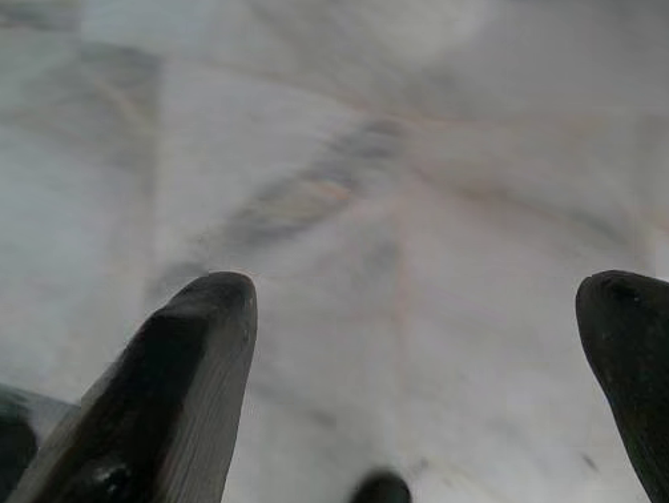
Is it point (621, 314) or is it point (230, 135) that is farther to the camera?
point (230, 135)

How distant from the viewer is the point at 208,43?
87.1 centimetres

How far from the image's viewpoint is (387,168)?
808mm

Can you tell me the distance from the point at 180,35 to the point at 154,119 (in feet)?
0.473

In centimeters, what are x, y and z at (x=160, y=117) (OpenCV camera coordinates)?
(-28.3, -21.7, 86.9)

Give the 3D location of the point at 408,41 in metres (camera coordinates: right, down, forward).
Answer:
(0.119, -0.337, 0.863)

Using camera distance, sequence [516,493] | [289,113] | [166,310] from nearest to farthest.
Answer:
1. [166,310]
2. [516,493]
3. [289,113]

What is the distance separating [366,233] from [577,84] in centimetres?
43.9

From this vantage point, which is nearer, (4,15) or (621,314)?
(621,314)

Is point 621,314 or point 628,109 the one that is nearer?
point 621,314

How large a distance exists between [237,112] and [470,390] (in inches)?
21.49

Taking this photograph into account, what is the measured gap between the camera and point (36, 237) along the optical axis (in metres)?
0.842

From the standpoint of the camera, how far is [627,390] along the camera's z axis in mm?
84

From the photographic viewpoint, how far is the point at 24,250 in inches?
33.06

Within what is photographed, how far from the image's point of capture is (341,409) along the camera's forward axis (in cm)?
69.1

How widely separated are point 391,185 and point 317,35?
0.930 feet

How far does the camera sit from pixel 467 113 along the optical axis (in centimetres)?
84.8

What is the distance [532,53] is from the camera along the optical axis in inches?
34.20

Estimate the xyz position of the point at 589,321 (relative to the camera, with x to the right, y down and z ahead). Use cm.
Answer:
(4.5, 1.2, 9.6)

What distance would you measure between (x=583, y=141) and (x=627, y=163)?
78 mm

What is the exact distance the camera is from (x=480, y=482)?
67.8 cm

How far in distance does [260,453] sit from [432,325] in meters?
0.276

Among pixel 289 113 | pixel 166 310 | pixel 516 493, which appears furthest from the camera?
pixel 289 113
